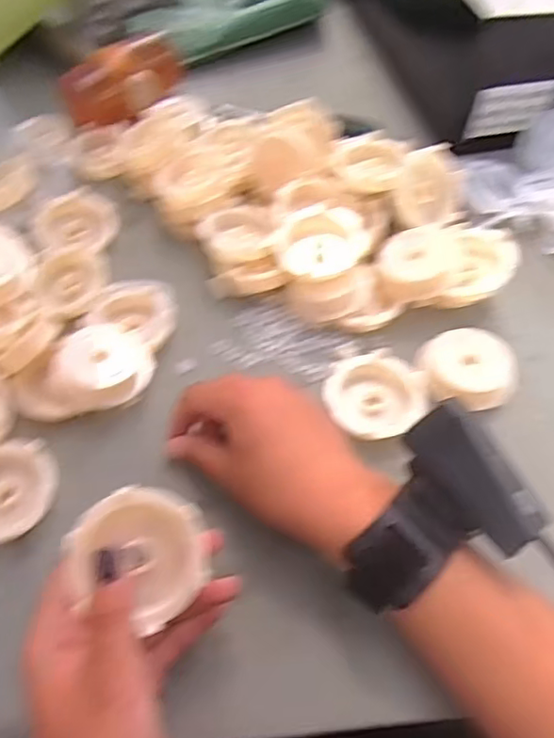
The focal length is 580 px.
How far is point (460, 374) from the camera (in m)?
0.355
